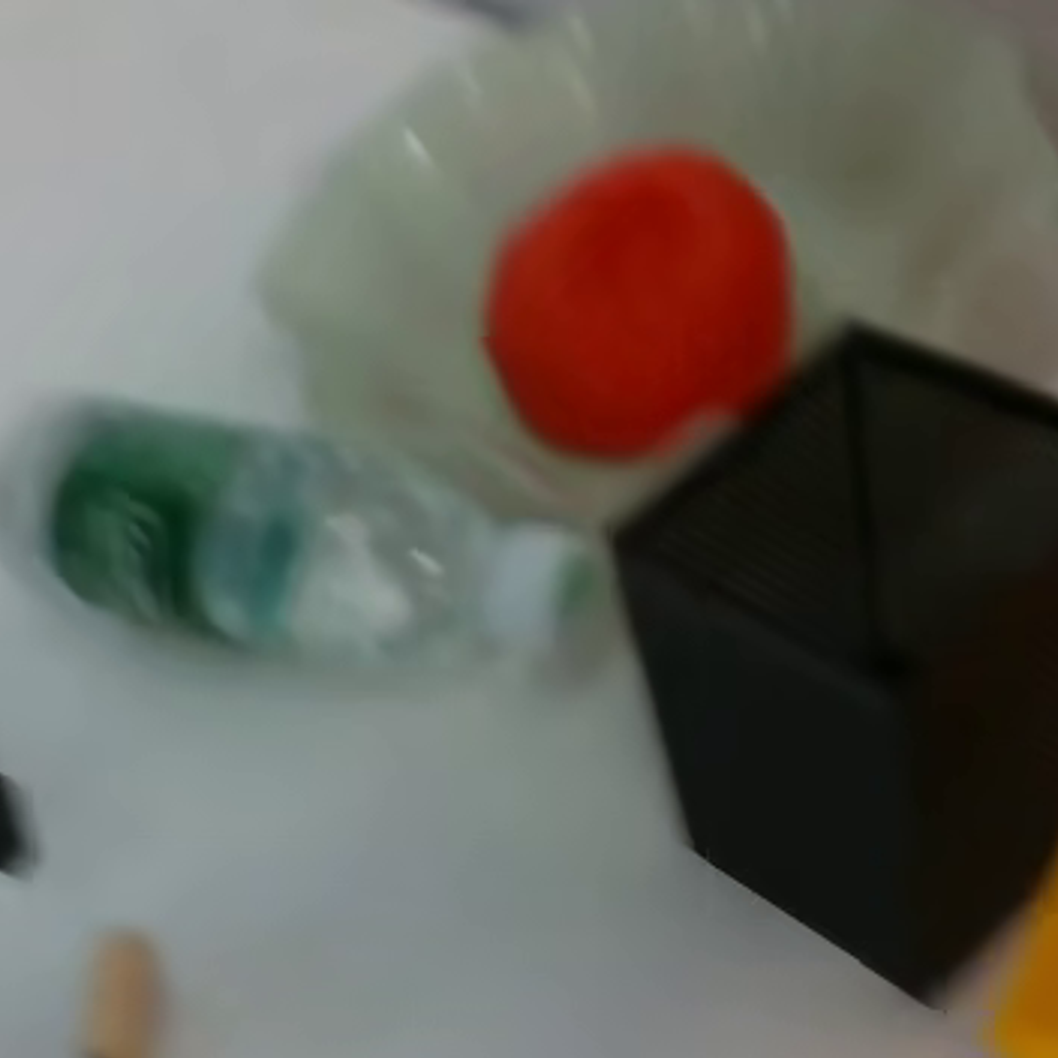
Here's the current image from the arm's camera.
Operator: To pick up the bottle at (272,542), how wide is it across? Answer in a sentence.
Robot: The bottle at (272,542) measures 2.3 inches across.
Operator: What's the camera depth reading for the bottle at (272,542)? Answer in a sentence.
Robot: The camera is separated from the bottle at (272,542) by 18.6 inches.
